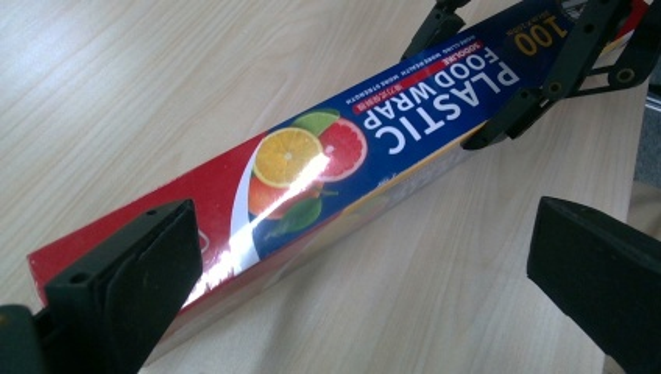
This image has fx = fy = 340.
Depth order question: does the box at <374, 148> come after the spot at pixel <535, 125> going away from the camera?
no
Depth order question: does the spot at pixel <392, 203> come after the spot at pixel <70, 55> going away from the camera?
no
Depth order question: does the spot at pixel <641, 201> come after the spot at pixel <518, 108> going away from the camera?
yes
